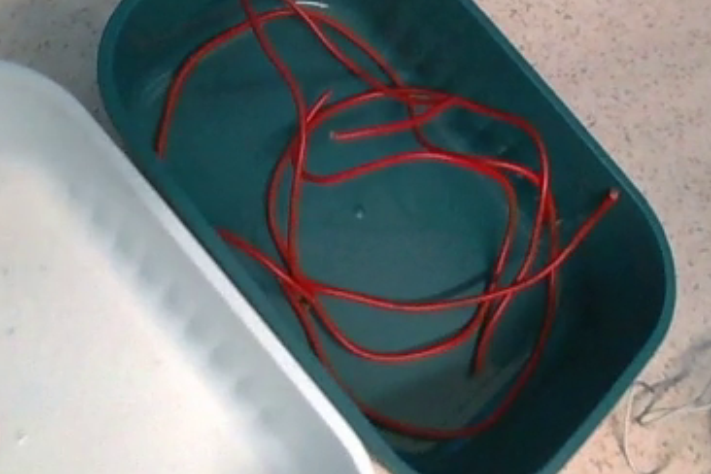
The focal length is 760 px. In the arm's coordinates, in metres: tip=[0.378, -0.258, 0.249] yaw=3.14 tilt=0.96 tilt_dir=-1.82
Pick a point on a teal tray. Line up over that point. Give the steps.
Teal tray: at (645, 253)
Where the gripper would land: (172, 470)
Gap right in the image: about 0.187 m
Gap up in the image: about 0.088 m
Image right, in the arm's axes = (cos(yaw), sin(yaw)) = (cos(3.14), sin(3.14)) = (-1.000, 0.002)
Image up, in the arm's axes = (-sin(yaw), cos(yaw)) = (-0.002, -1.000)
Move = gap right * image right + gap up * image up = 0.187 * (-1.000, 0.002) + 0.088 * (-0.002, -1.000) = (-0.187, -0.088) m
New position = tip + move = (0.378, -0.258) + (-0.187, -0.088) = (0.191, -0.346) m
Distance to move = sqrt((-0.187)^2 + (-0.088)^2) = 0.207 m
Lined up to begin with (within 0.02 m)? 0.207 >= 0.02, so no
